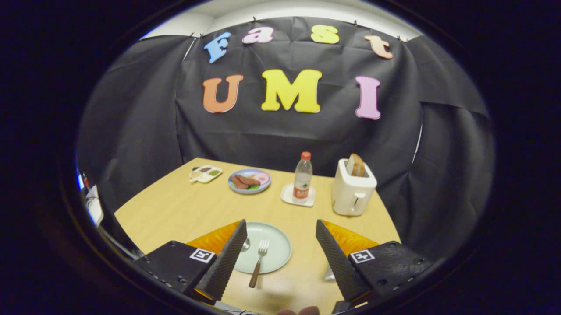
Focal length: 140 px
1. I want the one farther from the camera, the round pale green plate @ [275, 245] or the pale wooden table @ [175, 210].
the pale wooden table
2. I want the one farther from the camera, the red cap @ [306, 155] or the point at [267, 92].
the point at [267, 92]
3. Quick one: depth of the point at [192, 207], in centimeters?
43.2 cm
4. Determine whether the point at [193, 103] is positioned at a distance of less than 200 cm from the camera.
yes
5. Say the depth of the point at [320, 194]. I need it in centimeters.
58.7 cm
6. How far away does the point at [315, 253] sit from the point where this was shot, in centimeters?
30.1 cm
